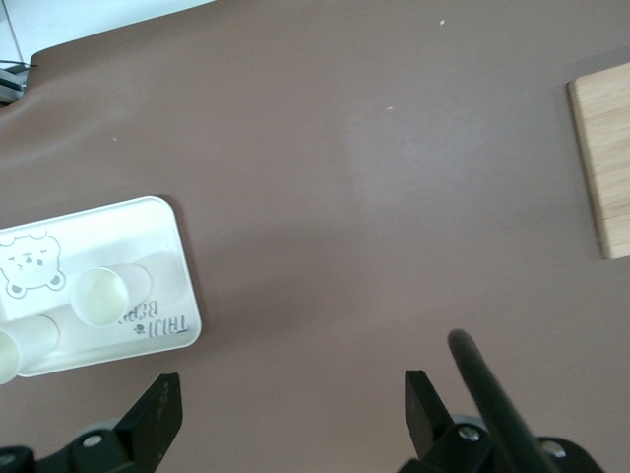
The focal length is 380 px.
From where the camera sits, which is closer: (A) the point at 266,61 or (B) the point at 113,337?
(A) the point at 266,61

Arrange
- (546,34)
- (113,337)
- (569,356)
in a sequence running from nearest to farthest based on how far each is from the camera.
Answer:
1. (546,34)
2. (569,356)
3. (113,337)

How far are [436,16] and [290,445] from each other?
2.074 ft

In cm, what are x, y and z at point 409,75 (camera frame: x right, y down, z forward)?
(12.1, -21.4, 50.0)

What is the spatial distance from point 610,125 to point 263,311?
0.516 m

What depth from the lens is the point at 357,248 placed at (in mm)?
528

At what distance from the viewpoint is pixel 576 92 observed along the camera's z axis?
0.477 m

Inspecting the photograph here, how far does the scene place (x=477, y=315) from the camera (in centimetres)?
52.7

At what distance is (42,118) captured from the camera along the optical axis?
0.533m

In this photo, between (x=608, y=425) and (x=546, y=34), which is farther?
(x=608, y=425)

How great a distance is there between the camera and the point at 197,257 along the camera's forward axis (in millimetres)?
543

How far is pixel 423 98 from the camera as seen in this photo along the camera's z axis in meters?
0.502

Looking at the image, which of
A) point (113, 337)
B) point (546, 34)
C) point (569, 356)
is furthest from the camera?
point (113, 337)

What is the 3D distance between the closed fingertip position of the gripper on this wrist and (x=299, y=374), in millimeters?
412

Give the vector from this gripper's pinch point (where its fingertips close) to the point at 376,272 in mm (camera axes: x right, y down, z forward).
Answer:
(93, -12, 366)

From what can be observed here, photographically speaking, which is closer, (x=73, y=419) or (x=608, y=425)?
(x=608, y=425)

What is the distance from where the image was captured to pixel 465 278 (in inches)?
20.58

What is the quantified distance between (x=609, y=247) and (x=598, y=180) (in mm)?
89

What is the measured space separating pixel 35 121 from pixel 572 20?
2.406 feet

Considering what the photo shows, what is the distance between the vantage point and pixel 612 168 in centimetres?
48.2

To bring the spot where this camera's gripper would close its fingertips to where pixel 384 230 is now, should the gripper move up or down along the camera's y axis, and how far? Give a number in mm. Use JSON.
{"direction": "up", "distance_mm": 71}

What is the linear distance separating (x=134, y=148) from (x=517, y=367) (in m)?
0.619

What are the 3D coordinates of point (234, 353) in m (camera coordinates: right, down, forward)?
(-0.120, 0.168, 0.554)

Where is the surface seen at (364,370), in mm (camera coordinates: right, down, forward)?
(68, 189, 545)

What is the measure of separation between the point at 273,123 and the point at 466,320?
0.380 metres

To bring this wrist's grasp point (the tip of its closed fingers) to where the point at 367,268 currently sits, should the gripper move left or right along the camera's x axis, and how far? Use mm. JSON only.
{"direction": "right", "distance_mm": 80}

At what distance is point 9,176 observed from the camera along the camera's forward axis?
545mm
